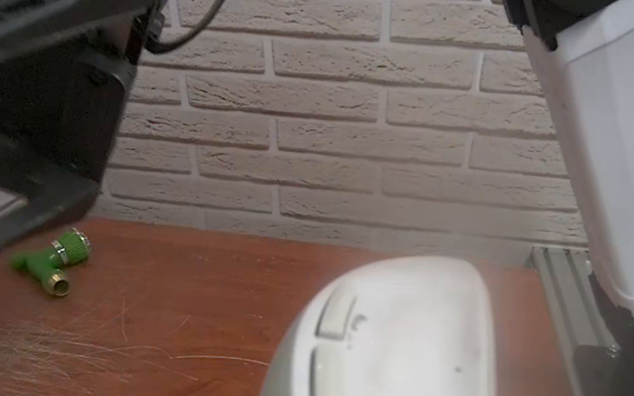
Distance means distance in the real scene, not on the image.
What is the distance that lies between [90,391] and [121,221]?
1.093 ft

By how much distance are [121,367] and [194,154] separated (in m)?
0.333

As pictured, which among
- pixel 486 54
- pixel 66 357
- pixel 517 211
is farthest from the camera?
pixel 517 211

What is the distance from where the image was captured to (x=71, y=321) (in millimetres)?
562

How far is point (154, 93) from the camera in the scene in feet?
2.403

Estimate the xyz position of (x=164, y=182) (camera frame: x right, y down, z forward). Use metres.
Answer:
(-0.219, -0.014, 0.784)

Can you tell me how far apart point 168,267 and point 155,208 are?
166 millimetres

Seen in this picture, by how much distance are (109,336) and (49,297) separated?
4.56 inches

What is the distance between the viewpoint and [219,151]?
0.745m

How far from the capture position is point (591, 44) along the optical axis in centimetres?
28.7

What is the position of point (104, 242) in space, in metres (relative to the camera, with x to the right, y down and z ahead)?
(-0.285, 0.062, 0.723)

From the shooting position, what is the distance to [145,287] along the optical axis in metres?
0.617

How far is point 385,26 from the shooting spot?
631 millimetres

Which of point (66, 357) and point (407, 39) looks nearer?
point (66, 357)

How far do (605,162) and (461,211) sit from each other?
1.252 ft

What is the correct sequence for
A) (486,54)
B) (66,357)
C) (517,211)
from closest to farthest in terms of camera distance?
(66,357) < (486,54) < (517,211)

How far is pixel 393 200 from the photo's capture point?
708 millimetres

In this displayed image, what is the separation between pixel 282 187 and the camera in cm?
74.0

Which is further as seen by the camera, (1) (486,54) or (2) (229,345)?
(1) (486,54)

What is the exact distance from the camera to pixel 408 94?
0.654 m

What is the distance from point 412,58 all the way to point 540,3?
0.360 metres

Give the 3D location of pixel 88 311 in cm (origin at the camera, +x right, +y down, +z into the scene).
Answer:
(-25.0, 12.1, 58.0)
